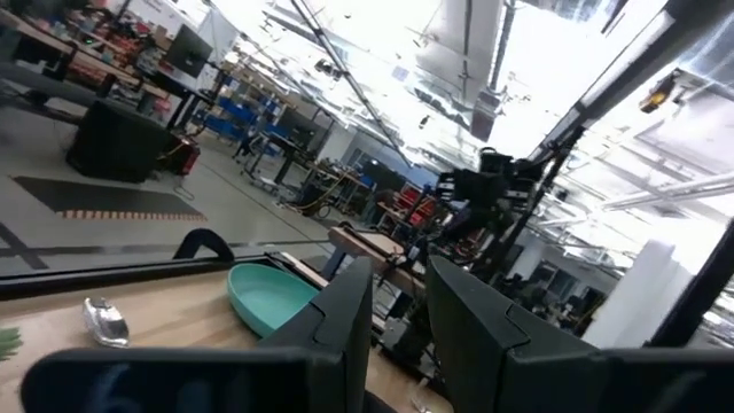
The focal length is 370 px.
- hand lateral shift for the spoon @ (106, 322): Left by 28.7 centimeters
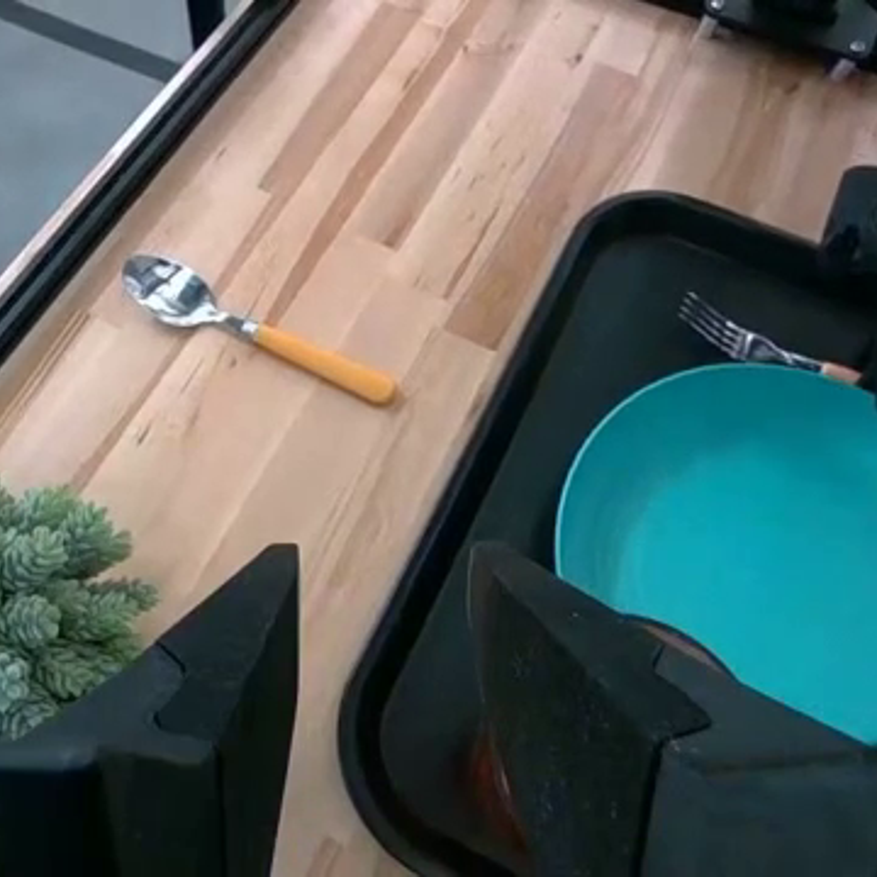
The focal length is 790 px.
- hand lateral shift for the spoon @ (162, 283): Left by 11.6 centimeters
